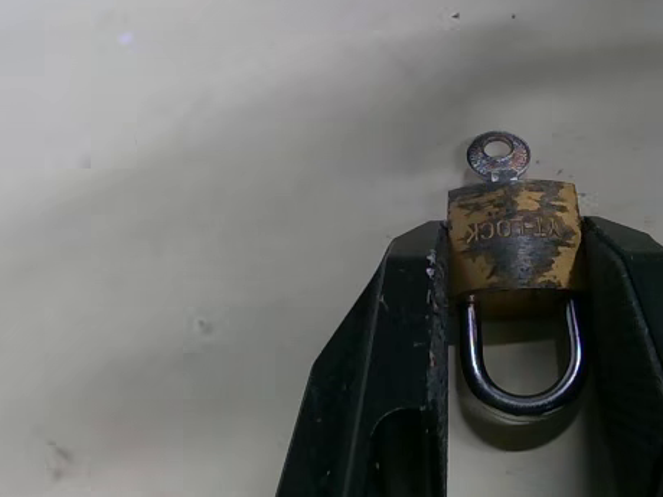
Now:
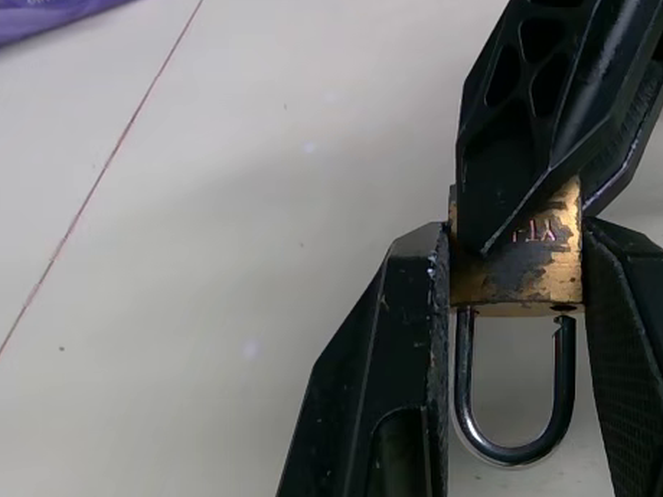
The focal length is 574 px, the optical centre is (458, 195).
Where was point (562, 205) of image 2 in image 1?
moved
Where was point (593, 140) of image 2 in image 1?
moved
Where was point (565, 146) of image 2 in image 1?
moved
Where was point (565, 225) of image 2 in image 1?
moved
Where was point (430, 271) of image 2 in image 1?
on the gripper
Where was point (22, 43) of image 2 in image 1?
out of view
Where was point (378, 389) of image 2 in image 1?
on the gripper
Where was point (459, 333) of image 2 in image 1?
on the gripper
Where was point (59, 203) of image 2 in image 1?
out of view
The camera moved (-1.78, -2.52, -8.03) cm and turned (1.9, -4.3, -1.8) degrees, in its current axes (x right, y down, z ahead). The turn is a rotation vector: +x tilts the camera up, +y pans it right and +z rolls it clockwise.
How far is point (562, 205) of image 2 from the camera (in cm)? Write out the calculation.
Match in image 1: it moved, so can't triangulate
Depth by eye ≈ 9.2 cm
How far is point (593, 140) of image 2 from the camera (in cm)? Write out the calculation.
Match in image 1: it moved, so can't triangulate
Depth by eye ≈ 9.0 cm
